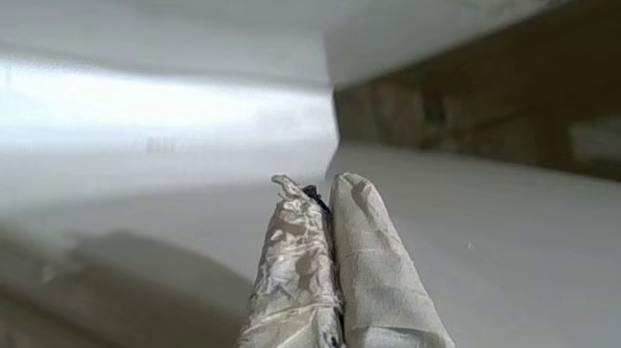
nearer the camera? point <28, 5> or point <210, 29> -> point <28, 5>
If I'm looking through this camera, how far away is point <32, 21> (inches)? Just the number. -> 12.1
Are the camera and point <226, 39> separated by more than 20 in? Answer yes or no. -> no
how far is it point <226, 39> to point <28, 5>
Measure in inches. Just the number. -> 4.9
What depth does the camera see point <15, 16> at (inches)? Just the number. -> 11.8
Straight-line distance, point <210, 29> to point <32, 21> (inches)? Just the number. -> 4.0
